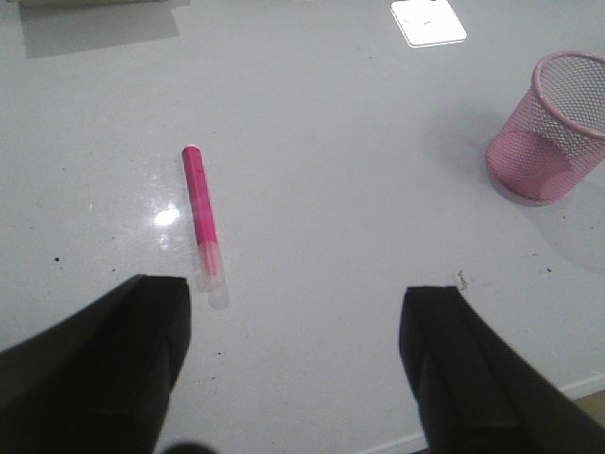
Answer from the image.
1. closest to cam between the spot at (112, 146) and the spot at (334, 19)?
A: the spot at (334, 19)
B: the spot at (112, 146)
B
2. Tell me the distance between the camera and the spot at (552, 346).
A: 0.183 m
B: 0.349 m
B
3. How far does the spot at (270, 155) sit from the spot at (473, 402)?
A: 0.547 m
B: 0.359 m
B
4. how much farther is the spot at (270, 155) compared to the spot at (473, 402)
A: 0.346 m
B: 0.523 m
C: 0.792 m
A
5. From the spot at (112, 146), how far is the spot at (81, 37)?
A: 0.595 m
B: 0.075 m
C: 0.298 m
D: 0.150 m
D
